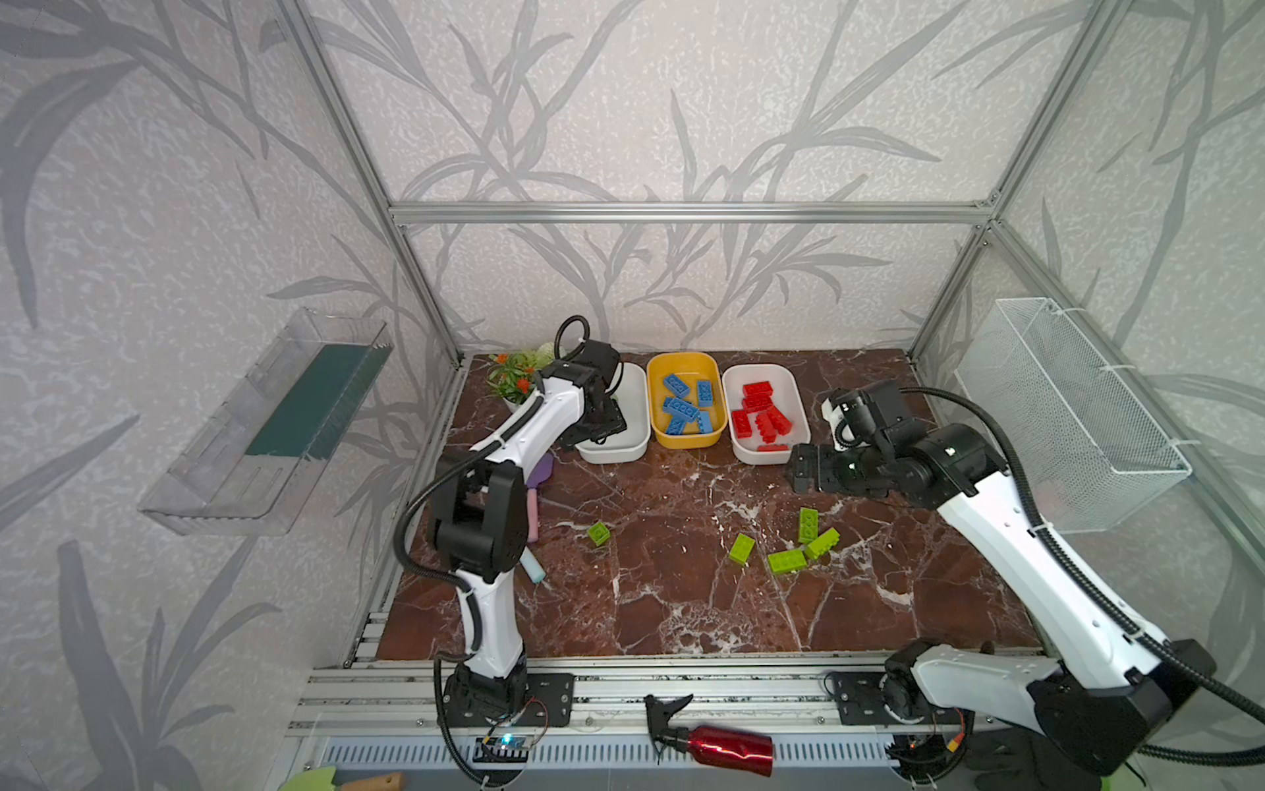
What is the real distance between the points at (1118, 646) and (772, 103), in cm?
85.1
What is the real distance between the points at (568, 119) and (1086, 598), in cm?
94.7
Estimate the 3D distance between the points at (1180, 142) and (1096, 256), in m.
0.171
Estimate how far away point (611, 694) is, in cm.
76.6
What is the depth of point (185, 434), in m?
0.580
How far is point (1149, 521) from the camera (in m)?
0.684
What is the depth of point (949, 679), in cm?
58.8
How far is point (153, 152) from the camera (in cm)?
54.0
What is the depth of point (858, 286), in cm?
113.3
